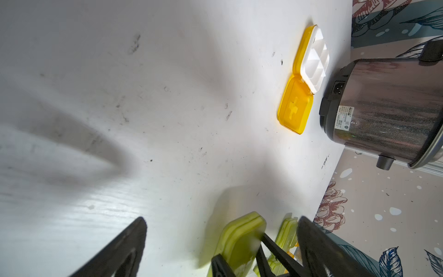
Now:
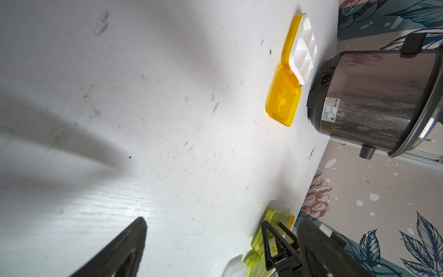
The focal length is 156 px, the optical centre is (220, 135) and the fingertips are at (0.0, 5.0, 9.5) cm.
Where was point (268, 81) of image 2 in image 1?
[280, 90]
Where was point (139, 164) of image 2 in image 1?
[158, 167]
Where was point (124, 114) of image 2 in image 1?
[148, 121]
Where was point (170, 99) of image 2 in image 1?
[188, 108]
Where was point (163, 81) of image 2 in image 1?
[182, 92]
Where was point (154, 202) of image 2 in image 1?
[171, 203]
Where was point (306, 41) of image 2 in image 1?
[318, 51]
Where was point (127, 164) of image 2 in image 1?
[148, 167]
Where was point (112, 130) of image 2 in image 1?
[137, 135]
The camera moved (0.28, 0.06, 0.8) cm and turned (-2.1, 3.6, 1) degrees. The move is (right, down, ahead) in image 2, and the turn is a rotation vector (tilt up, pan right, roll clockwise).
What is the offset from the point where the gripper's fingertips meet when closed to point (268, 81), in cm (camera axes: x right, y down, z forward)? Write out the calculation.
Same point in image 1: (280, 90)
Lens distortion: small
Without the rotation = (280, 90) rotated by (2.1, -3.6, -1) degrees = (269, 84)
Shift in y = 84 - 81 = 3 px, too small to triangulate
Depth: about 21.7 cm
Right of the camera: about 6.8 cm
Down from the camera: about -7.0 cm
From the fingertips = (right, down, depth) - fingertips = (6.8, -7.0, 21.7) - (0.0, 5.0, 9.5) = (6.8, -12.0, 12.2) cm
Is that point where the fingertips would close? no
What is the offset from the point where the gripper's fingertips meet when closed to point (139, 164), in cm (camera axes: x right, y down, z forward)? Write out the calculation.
Same point in image 1: (158, 167)
Lens distortion: small
Without the rotation = (158, 167) rotated by (2.1, -3.6, -1) degrees = (147, 163)
Shift in x = 147 - 139 = 8 px, too small to triangulate
Depth: about 11.5 cm
Right of the camera = (x - centre x) * depth / focal length = (139 - 220) * 11.5 / 156 = -6.0 cm
Down from the camera = (y - centre y) * depth / focal length = (164 - 135) * 11.5 / 156 = 2.1 cm
From the fingertips = (right, down, depth) - fingertips = (-6.0, 2.1, 11.5) - (0.0, 5.0, 9.5) = (-6.0, -2.9, 2.0) cm
Is that point where the fingertips would close? no
